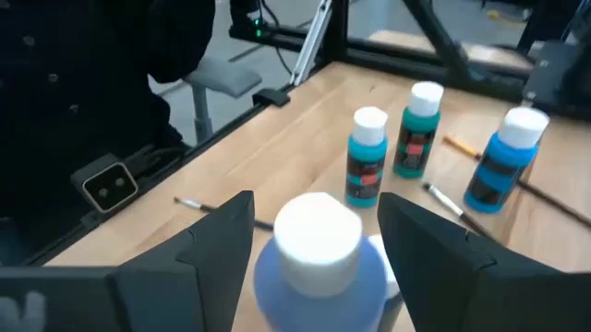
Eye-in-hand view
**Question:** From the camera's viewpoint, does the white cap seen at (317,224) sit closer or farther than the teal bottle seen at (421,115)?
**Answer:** closer

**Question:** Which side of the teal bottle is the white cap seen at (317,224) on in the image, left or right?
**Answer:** left

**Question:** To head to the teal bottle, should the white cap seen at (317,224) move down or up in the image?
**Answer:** up

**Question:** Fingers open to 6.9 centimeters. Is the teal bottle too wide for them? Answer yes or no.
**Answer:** no

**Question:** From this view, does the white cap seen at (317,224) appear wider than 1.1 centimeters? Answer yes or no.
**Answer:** yes

